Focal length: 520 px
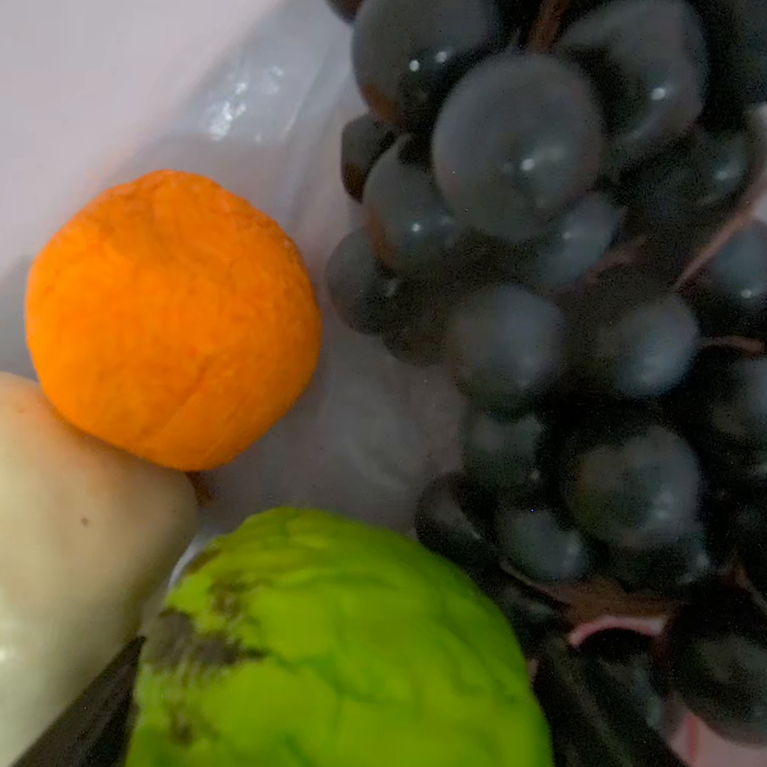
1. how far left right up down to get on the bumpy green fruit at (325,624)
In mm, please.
3 mm to the left, 29 mm up.
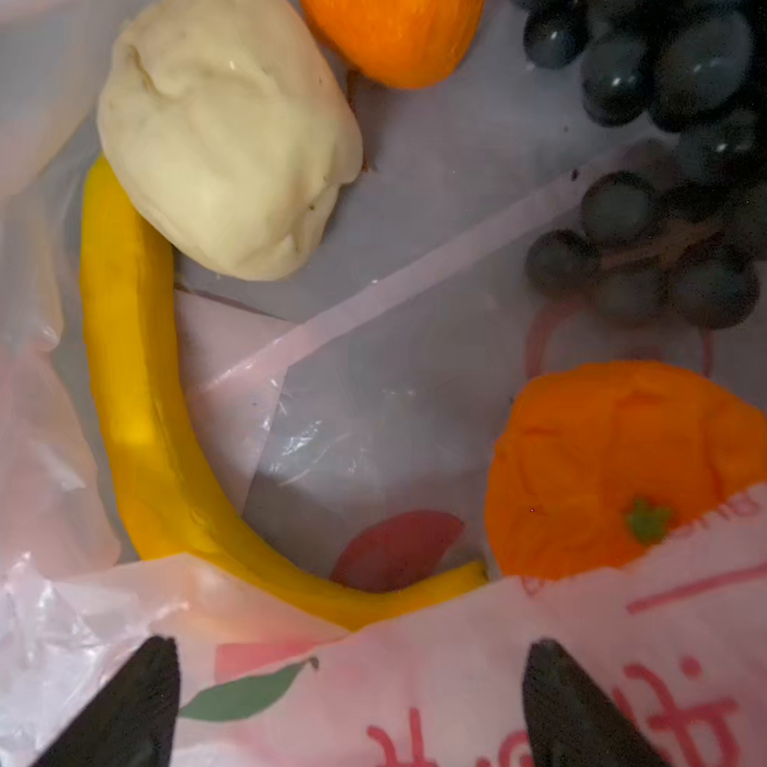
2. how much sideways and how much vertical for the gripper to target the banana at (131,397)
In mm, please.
67 mm to the left, 6 mm up.
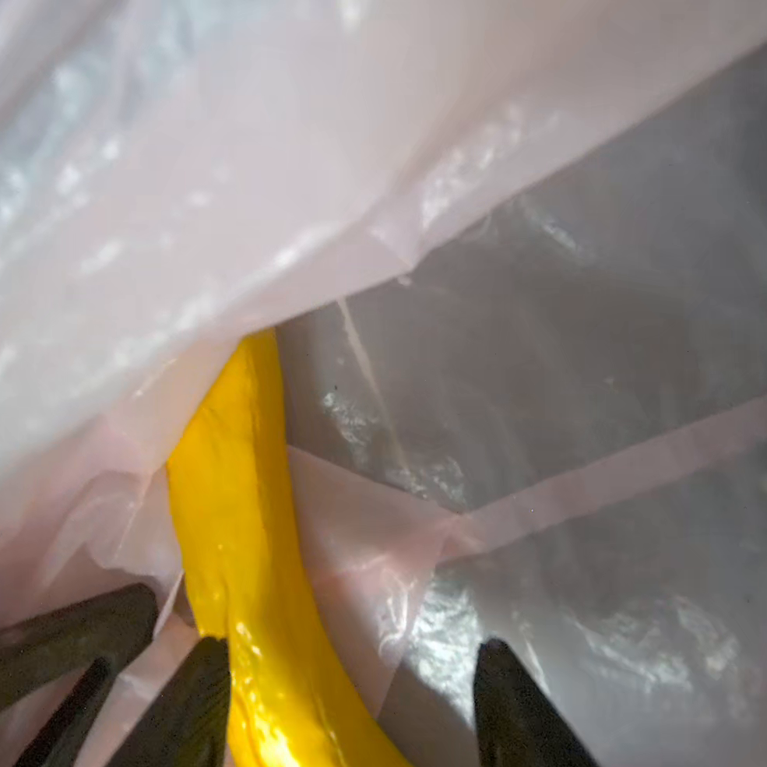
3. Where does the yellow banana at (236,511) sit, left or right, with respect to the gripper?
Left.
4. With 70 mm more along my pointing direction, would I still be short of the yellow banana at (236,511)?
No.
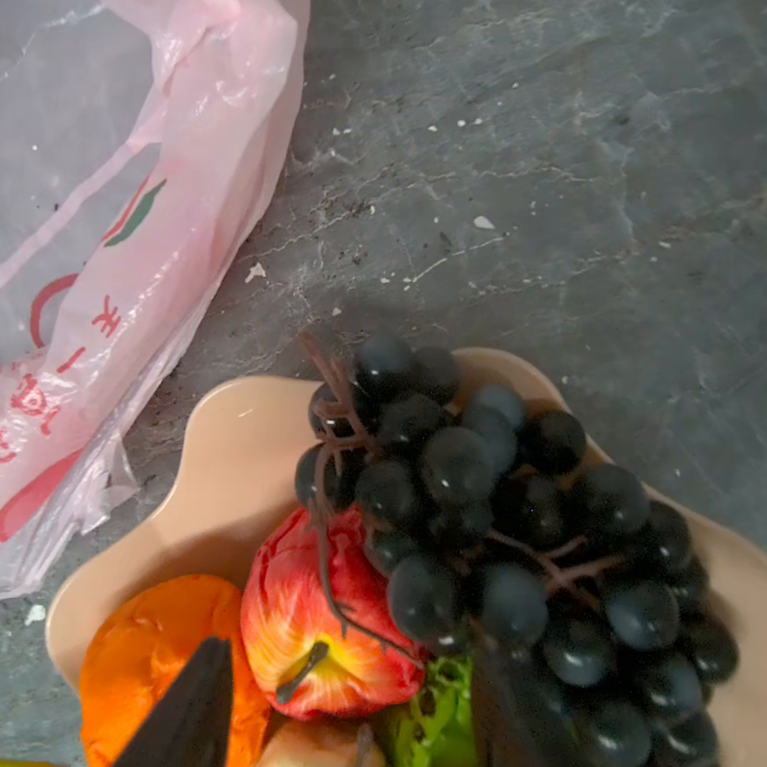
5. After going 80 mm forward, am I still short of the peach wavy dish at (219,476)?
Yes.
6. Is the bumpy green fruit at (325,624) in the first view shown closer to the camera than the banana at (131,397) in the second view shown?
Yes.
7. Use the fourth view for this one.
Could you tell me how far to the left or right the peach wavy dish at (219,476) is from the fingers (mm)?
49 mm to the left.
